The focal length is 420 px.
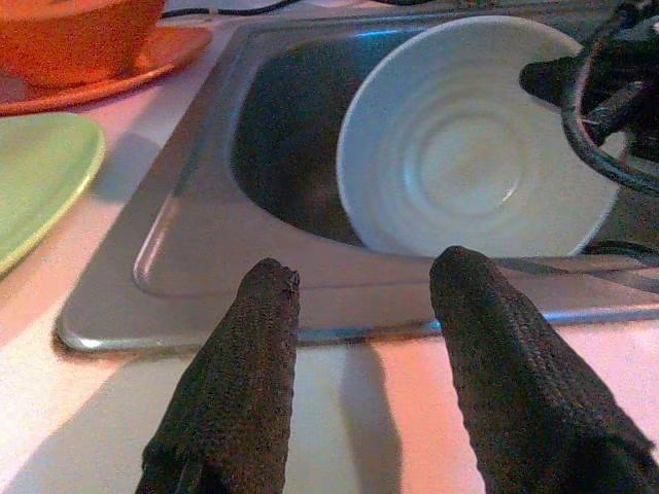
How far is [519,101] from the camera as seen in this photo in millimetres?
237

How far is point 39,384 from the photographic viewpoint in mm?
120

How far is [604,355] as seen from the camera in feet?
0.378

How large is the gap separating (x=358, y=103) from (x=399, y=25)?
0.741 feet

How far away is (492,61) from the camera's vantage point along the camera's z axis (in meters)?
0.231

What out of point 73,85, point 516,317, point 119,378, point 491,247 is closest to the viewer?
point 516,317

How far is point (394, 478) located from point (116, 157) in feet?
0.700

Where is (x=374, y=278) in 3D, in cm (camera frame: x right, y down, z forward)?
(1.4, 1.0, 13.9)

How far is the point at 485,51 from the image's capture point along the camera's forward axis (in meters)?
0.229

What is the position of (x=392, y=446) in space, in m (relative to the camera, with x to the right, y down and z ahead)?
(0.015, 0.049, 0.103)

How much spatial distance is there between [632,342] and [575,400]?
0.265ft

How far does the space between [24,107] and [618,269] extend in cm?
33.8

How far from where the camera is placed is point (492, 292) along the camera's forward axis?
0.076 m

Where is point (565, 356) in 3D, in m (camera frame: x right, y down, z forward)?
(0.036, 0.016, 0.063)

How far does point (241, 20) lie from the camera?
463 millimetres

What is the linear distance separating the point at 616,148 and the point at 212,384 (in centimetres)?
20.9

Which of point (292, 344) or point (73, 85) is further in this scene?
point (73, 85)

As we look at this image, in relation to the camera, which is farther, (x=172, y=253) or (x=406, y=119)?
(x=406, y=119)

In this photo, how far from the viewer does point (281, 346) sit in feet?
0.254

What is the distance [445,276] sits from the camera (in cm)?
9.4

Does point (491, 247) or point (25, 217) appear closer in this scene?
point (25, 217)

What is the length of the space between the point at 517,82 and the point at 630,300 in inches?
6.04

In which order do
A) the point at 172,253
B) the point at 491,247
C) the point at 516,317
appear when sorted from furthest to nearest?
the point at 491,247, the point at 172,253, the point at 516,317
